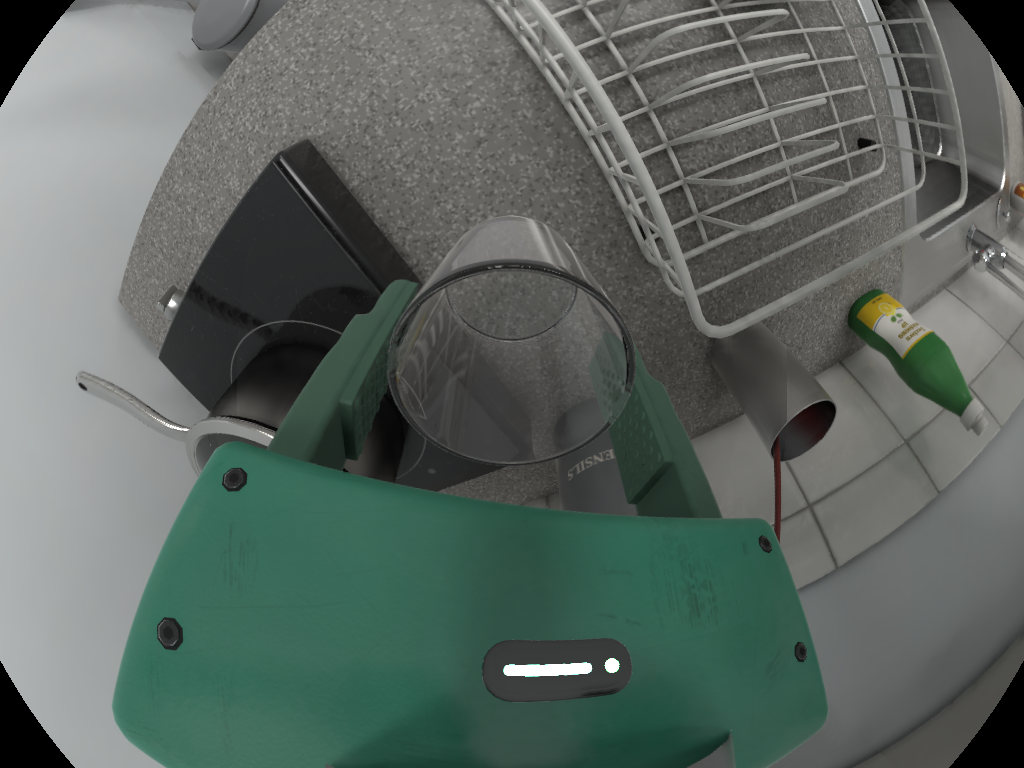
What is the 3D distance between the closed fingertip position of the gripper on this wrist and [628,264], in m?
0.18

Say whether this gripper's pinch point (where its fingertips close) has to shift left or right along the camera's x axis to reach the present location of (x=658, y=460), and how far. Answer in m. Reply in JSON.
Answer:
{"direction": "right", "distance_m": 0.040}

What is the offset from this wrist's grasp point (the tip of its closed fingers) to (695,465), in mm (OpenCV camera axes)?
(51, 48, -58)

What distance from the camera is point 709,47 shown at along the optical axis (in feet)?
0.45

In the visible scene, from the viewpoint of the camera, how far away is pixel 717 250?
0.844 ft

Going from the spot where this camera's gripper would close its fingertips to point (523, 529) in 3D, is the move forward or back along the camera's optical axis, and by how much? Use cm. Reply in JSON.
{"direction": "back", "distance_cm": 9.7}

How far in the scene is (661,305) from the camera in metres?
0.29

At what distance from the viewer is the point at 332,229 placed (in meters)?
0.19

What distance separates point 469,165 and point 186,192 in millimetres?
290

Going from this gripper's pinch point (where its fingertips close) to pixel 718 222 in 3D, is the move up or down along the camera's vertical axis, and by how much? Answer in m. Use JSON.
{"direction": "up", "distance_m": 0.082}

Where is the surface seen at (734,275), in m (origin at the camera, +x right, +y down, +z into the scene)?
(0.149, -0.073, 0.194)

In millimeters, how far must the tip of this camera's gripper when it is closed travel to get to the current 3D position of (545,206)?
150

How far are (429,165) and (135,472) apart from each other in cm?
49.6

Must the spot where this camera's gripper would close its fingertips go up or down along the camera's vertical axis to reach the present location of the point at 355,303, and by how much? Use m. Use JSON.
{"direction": "up", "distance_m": 0.030}

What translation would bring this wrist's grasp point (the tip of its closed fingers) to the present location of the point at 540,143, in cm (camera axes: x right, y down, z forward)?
(2.1, -14.8, 6.8)

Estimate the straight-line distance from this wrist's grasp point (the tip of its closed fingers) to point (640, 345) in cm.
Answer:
21.7

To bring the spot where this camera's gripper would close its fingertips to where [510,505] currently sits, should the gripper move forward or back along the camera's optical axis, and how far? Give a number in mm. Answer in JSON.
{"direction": "back", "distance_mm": 93}

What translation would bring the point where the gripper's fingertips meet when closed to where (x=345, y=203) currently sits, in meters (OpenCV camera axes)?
(-0.117, -0.102, 0.062)

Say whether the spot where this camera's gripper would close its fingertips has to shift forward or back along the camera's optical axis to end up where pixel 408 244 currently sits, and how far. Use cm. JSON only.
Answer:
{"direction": "forward", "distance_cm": 11.6}

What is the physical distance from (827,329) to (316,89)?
0.57m
